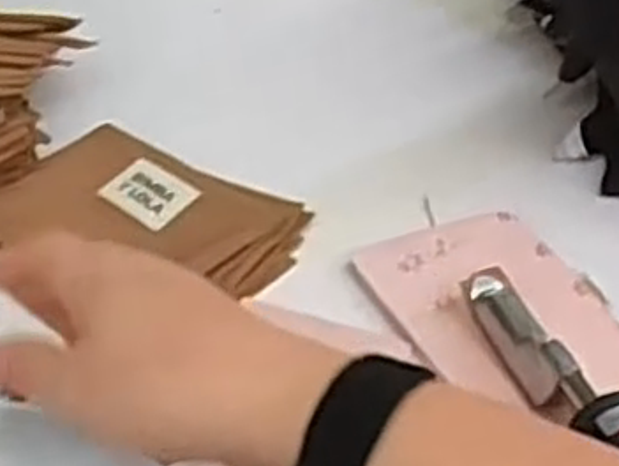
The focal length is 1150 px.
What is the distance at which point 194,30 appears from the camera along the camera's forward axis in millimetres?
978

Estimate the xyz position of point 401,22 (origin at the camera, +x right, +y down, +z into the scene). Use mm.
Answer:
(78, -179, 980)

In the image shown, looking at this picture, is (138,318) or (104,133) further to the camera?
(104,133)

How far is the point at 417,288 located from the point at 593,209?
14.7 cm

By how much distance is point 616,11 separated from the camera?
2.344 ft

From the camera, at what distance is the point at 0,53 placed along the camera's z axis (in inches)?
28.87

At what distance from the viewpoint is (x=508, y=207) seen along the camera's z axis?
0.75m

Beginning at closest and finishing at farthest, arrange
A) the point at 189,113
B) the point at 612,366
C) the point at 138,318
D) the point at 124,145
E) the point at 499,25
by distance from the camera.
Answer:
the point at 138,318, the point at 612,366, the point at 124,145, the point at 189,113, the point at 499,25

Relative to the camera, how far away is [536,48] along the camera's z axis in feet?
2.99

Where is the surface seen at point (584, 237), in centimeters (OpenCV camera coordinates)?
(16.9, 0.2, 73.0)

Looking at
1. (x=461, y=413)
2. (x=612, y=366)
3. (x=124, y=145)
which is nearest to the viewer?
(x=461, y=413)

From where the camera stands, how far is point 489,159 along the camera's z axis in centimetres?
79.1

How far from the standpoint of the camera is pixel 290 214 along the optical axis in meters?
0.72

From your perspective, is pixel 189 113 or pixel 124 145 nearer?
pixel 124 145

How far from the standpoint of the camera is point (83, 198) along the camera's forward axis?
74.0 cm

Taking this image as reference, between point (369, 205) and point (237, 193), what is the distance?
8.7 centimetres

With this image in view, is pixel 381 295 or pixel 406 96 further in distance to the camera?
pixel 406 96

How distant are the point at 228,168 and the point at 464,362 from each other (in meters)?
0.24

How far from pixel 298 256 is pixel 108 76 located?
28.6 cm

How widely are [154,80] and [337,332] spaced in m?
0.34

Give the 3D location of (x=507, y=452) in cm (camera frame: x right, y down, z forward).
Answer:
(5.2, 5.7, 31.2)

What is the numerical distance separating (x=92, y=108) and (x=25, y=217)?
0.581ft

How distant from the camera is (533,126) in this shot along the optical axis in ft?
2.70
